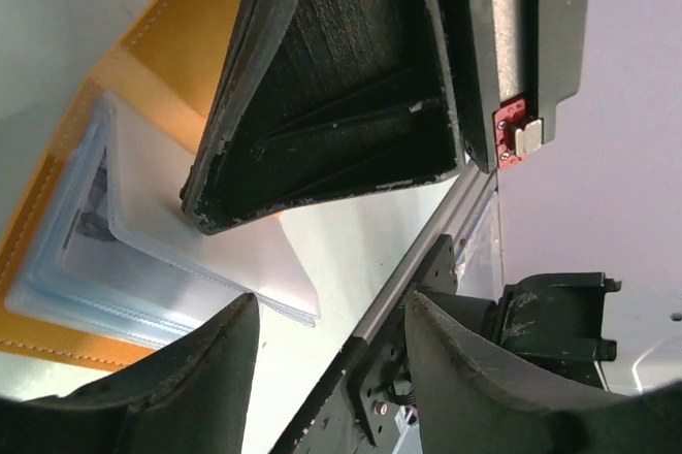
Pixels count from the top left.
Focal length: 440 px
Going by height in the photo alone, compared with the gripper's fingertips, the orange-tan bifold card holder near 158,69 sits higher.
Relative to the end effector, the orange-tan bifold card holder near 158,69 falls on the left.
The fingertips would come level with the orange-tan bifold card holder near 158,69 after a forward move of 7 cm.
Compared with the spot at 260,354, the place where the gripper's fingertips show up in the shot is higher.
